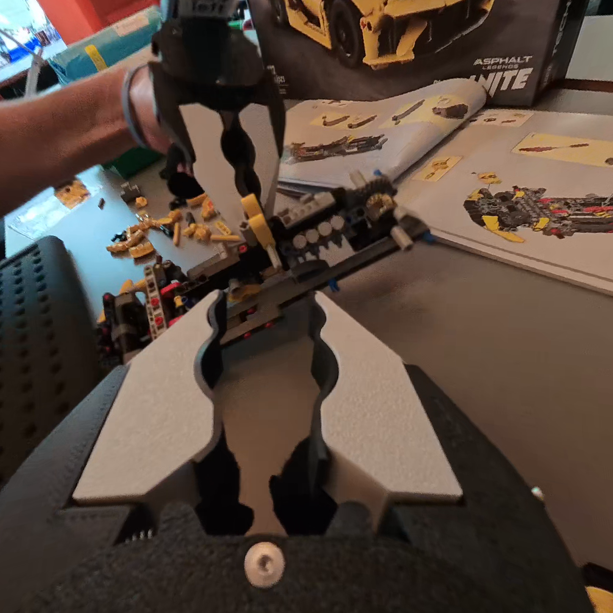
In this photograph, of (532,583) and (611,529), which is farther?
(611,529)

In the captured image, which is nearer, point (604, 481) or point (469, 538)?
point (469, 538)

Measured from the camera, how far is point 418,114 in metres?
0.368

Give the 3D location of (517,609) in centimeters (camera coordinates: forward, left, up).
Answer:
(4.9, -3.0, -4.3)

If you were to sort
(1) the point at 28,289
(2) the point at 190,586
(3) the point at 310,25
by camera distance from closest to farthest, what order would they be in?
(2) the point at 190,586
(1) the point at 28,289
(3) the point at 310,25

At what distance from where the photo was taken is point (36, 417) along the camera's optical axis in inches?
8.14

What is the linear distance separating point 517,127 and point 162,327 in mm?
355

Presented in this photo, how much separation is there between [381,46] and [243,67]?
0.823ft

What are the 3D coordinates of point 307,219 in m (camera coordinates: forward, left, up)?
(0.205, 0.001, 0.050)

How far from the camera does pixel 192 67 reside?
231 mm

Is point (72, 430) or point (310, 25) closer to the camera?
point (72, 430)

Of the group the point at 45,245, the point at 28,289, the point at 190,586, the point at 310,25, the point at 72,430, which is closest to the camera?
the point at 190,586

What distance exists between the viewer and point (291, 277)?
0.713ft

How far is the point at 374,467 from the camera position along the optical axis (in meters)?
0.067

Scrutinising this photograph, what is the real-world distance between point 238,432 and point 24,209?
610 mm

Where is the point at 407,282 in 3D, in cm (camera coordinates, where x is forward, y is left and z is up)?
(25.0, -6.8, 1.5)

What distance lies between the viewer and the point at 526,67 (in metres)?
0.352

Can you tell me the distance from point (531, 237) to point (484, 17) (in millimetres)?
236

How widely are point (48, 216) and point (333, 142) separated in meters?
0.439

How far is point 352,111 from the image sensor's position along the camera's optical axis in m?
0.467

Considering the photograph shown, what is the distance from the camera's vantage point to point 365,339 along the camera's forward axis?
106mm

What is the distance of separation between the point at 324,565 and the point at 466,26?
0.457 m

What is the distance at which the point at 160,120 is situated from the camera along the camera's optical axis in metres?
0.223
